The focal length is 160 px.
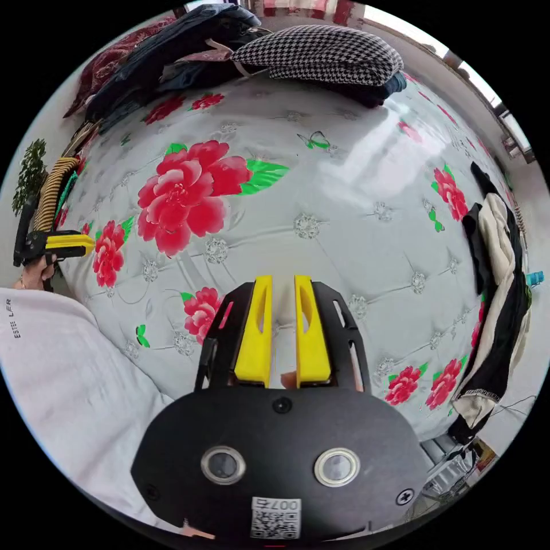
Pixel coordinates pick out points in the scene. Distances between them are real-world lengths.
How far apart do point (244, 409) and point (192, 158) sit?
30.6 cm

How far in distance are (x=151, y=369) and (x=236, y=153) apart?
0.355 meters

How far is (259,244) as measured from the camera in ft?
0.604

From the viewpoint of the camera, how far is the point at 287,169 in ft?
0.613

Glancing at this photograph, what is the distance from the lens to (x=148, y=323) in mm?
187

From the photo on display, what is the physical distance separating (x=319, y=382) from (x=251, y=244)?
159mm

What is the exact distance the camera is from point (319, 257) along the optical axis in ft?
0.598

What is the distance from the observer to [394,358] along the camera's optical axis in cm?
18.0

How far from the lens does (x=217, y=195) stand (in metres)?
0.188

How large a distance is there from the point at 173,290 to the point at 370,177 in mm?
319

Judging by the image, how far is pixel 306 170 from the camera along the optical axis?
0.186 meters

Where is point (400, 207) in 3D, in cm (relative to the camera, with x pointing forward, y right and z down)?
(18.3, 18.6, -10.7)

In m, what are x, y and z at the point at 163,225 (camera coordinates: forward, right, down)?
(0.191, -0.161, -0.078)

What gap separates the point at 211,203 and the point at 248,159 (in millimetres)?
84

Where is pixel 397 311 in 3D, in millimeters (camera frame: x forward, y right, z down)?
(180, 166, 44)

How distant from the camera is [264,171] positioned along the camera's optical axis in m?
0.187

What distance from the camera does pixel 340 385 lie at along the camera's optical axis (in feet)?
0.173

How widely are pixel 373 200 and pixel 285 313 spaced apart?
0.193 m
